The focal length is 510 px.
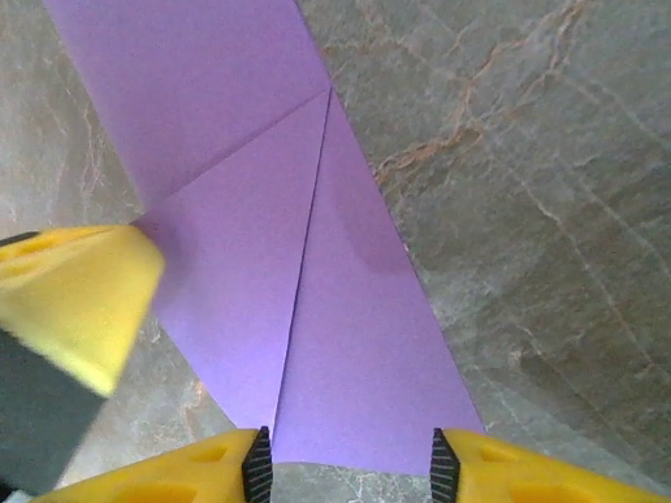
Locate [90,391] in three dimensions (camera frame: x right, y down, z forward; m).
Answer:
(-0.059, 0.034, 0.122)

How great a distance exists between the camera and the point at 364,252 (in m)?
0.114

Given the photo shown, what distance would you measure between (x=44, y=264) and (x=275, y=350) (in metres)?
0.066

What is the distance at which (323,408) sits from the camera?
0.147 meters

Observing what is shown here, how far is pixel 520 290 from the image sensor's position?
0.091 metres

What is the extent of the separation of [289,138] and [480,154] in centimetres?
4.8

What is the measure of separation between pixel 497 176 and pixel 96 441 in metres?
0.359

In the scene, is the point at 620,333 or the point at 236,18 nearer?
the point at 620,333

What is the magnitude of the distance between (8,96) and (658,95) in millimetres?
253

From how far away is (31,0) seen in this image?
180 mm

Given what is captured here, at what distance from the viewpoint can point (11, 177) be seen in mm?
269

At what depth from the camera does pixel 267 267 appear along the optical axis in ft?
0.463

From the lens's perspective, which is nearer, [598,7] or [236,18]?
[598,7]

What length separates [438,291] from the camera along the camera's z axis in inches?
4.07

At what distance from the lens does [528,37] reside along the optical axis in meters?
0.075

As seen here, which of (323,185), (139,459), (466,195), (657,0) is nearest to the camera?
(657,0)

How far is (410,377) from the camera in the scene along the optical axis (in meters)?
0.118

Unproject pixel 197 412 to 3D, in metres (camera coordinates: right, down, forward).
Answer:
(-0.058, 0.067, 0.212)

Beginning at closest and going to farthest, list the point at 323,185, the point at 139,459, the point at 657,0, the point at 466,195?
the point at 657,0
the point at 466,195
the point at 323,185
the point at 139,459

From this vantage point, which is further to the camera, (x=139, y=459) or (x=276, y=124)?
(x=139, y=459)

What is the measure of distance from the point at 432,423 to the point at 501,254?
49 millimetres

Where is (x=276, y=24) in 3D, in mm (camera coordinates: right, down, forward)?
(-12, -48, 108)

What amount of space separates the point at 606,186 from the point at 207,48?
0.318ft
